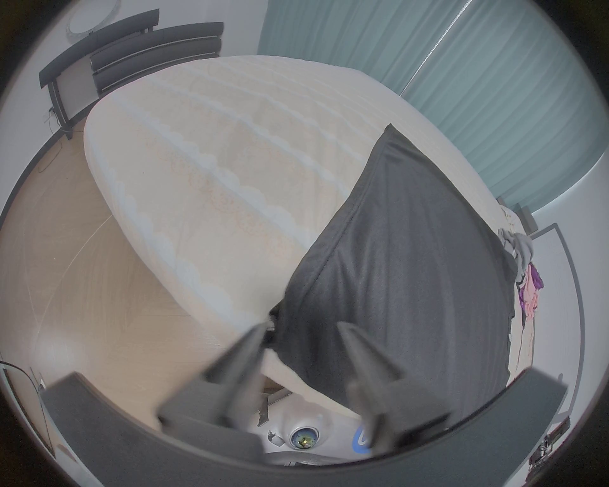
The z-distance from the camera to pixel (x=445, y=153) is 17.4 inches.
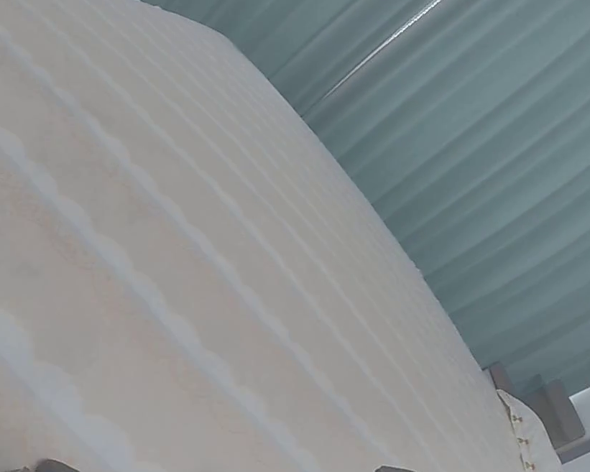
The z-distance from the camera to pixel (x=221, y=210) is 12.1 inches.
